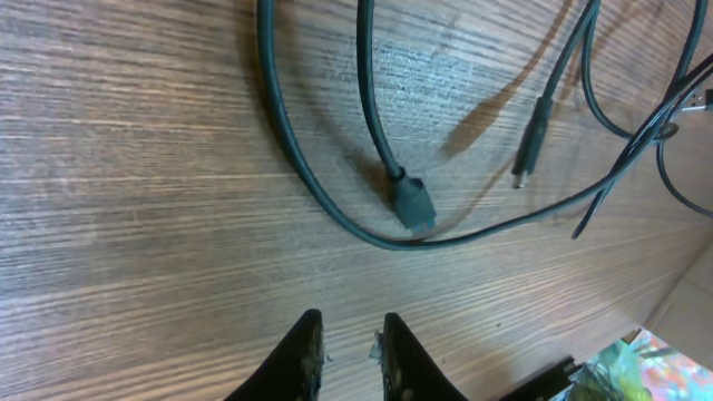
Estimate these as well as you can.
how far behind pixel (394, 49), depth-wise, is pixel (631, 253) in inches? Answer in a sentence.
Pixel (631, 253) sits 11.4 inches further back.
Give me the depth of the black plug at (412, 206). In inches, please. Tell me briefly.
About 5.7 inches from the camera.
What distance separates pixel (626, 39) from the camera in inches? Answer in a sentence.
That's 7.2 inches.
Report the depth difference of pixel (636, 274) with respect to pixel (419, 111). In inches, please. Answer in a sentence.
Pixel (636, 274) is 13.5 inches farther back.
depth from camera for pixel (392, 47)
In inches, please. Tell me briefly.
Roughly 4.5 inches.
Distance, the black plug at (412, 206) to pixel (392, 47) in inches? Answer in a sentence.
I get 2.4 inches.
